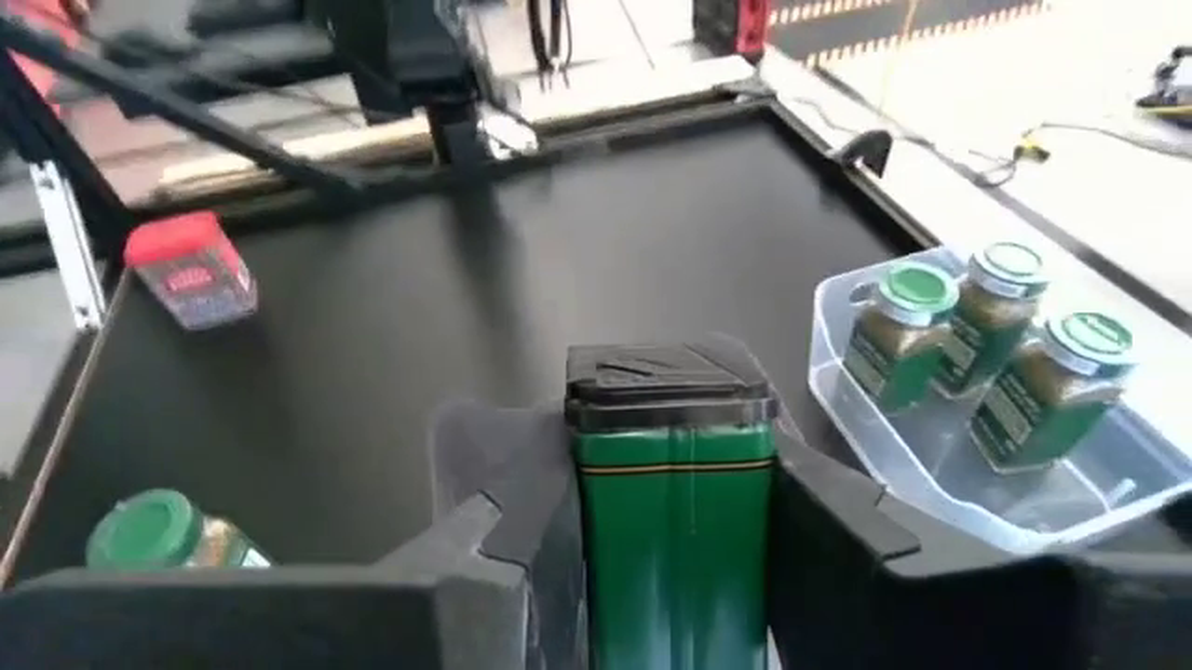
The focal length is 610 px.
Prompt: check: width of the red square-topped spice container < 2 inches?
Response: no

Prompt: If I'm looking through this camera, how far away is the red square-topped spice container, in inches? No need to be exact. Use a full sentence.
Response: The distance between the lens and the red square-topped spice container is 20 inches.

Prompt: Give me the depth of the black cap. Report lengths in inches. No need to be exact. Use a full sentence.
Response: Seen from the camera, the black cap lies at a depth of 3 inches.

